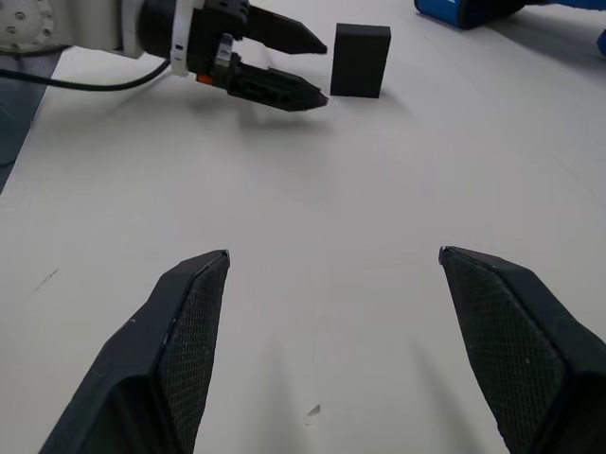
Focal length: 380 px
Q: is pixel (69, 289) more distant from the lens than pixel (211, 32)
A: No
Q: Quick check: how far is pixel (211, 32) from pixel (69, 289) (centimeters)? Leave out the unit.
A: 18.8
Q: Let me know whether pixel (287, 109) is farther from the camera than 20 centimeters.
A: Yes
Q: What depth would a depth sensor at the camera report for pixel (98, 176) (centimeters)? Leave out the unit.
A: 24.7
Q: Give the depth of pixel (283, 163) relative to the camera. (Unit: centimeters) Leave out the unit.
A: 25.9
Q: what is distance of pixel (204, 67) to the camera
(Unit: centimeters) Leave out the unit.
A: 26.9
Q: In the actual world, pixel (222, 71) is how far from pixel (287, 109) (centimeters)? Leave out the unit.
A: 5.6
